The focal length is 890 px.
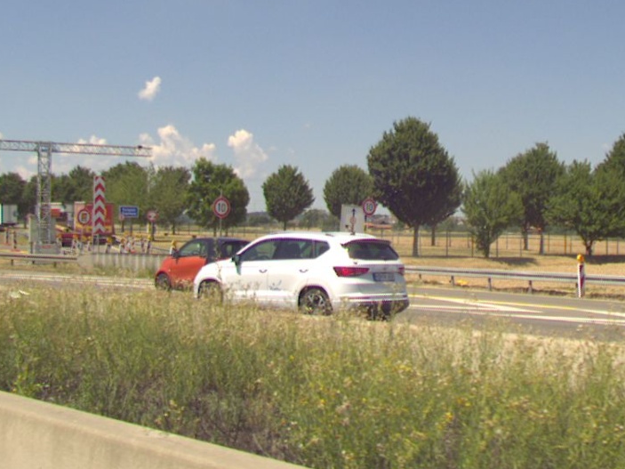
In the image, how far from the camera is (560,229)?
70.7 metres

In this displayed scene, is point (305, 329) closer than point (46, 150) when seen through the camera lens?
Yes

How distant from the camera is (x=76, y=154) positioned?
5163 cm

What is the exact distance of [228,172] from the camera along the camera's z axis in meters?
72.9

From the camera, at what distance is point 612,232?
230 feet

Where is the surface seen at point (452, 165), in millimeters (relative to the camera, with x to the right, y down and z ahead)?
(10679, -5091, 66801)

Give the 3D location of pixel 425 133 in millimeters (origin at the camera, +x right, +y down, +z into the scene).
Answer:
(8619, -7503, 66873)

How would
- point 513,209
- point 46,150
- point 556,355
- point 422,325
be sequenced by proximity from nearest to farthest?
point 556,355 → point 422,325 → point 46,150 → point 513,209

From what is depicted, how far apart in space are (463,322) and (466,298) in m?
13.1

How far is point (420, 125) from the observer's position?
223 ft

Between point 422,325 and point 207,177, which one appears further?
point 207,177

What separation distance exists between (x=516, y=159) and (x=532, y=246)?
8.18 metres

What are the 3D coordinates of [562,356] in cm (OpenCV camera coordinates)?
(331, 156, 1168)

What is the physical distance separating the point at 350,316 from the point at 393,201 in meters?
53.2

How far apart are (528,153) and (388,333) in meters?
63.3

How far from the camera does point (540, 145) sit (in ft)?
249

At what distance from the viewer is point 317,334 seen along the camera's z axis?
14217mm

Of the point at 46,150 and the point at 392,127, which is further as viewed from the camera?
the point at 392,127

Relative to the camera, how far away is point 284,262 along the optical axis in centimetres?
1494

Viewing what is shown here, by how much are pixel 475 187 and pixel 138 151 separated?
26828 millimetres

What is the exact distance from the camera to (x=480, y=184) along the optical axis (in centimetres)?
6707

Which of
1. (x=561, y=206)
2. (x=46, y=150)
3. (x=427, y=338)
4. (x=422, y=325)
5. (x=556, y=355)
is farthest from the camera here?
(x=561, y=206)

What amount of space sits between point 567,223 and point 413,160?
15.9 meters
